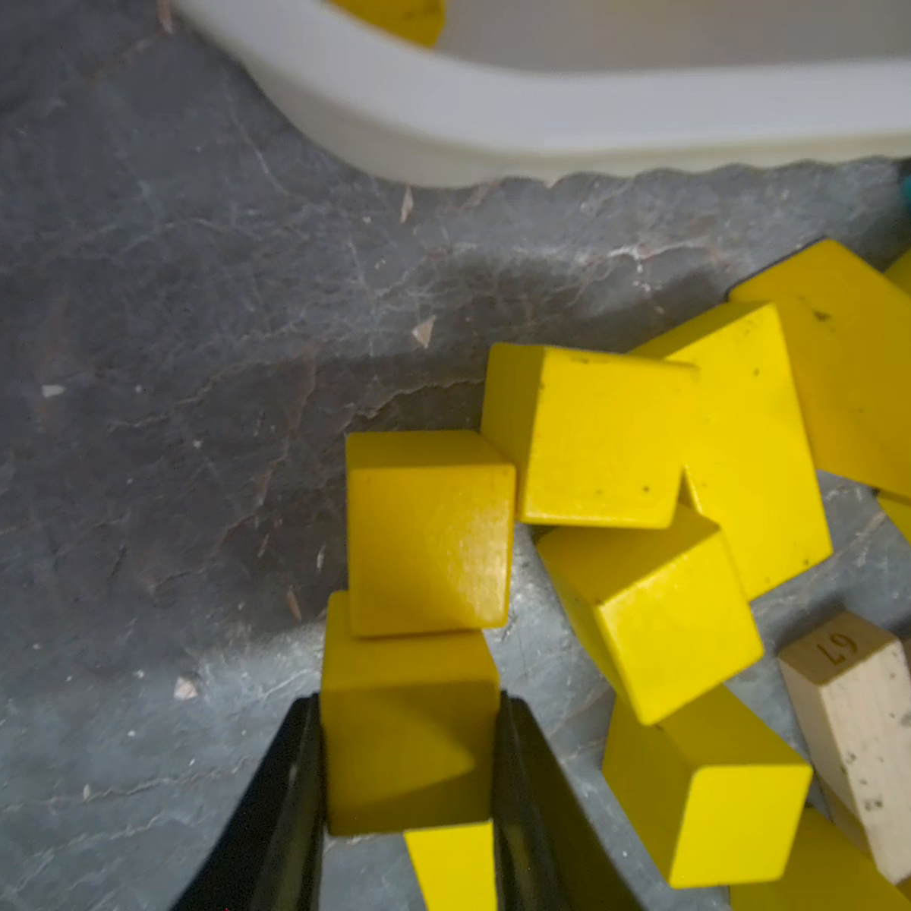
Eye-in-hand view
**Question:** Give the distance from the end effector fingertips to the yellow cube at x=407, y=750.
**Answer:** roughly 1.4 cm

